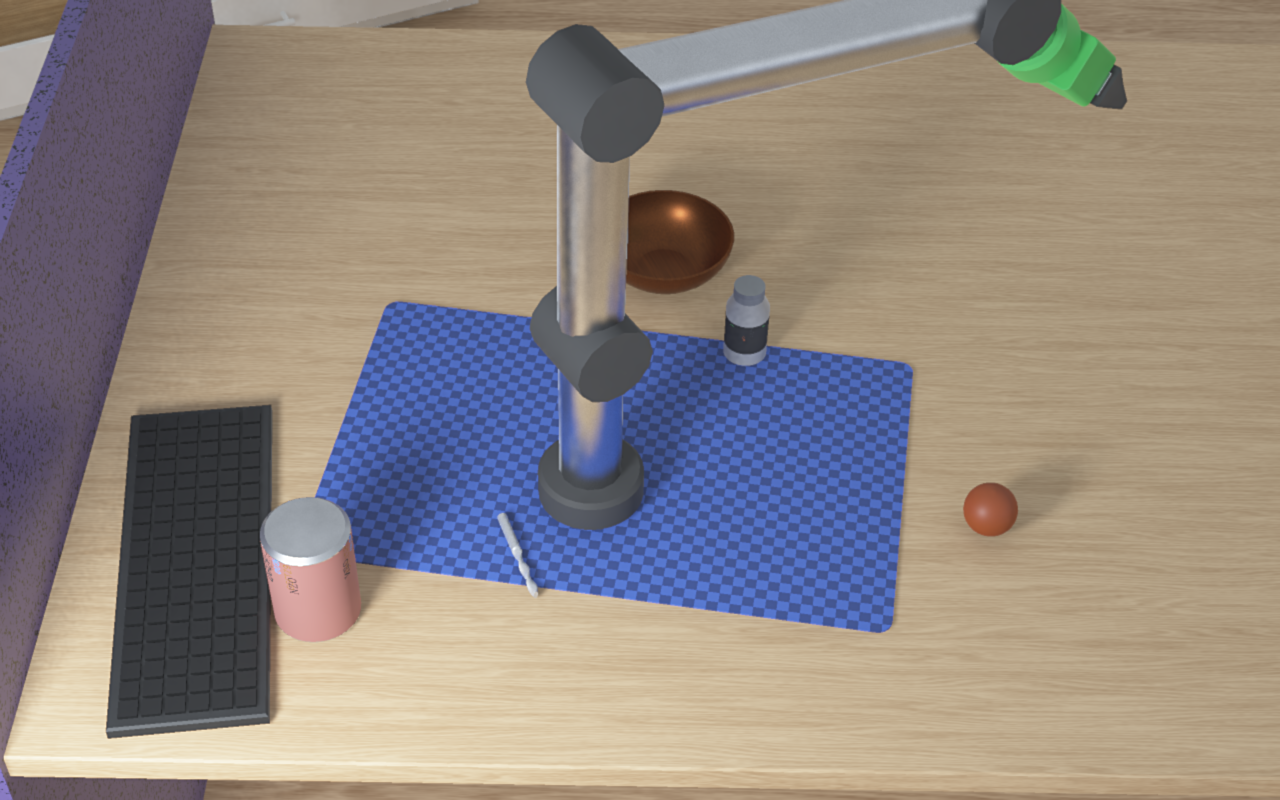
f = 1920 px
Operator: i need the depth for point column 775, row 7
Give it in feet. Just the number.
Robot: 11.4
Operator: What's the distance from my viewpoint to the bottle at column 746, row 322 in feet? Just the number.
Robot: 6.0
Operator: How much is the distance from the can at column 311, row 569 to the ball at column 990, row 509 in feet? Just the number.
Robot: 1.9
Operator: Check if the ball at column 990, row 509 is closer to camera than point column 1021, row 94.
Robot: yes
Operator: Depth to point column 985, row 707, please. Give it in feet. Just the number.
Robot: 5.2
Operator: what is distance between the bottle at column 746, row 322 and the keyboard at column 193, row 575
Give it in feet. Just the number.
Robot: 1.9
